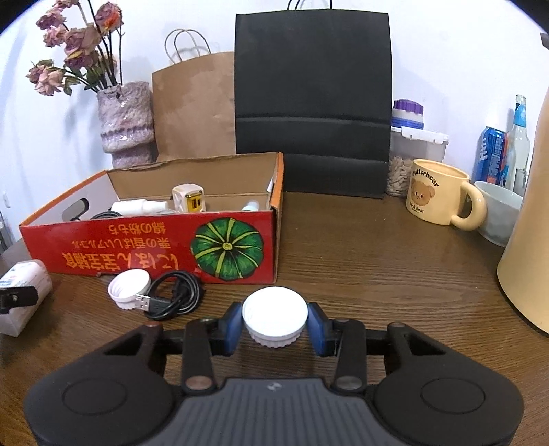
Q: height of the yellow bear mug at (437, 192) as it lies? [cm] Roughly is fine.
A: In this pose, the height of the yellow bear mug at (437, 192) is 8cm.
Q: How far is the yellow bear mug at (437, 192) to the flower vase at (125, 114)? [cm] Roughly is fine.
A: Measured point to point, the yellow bear mug at (437, 192) and the flower vase at (125, 114) are 58cm apart.
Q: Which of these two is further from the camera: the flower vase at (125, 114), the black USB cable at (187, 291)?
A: Between the flower vase at (125, 114) and the black USB cable at (187, 291), the greater distance from the camera belongs to the flower vase.
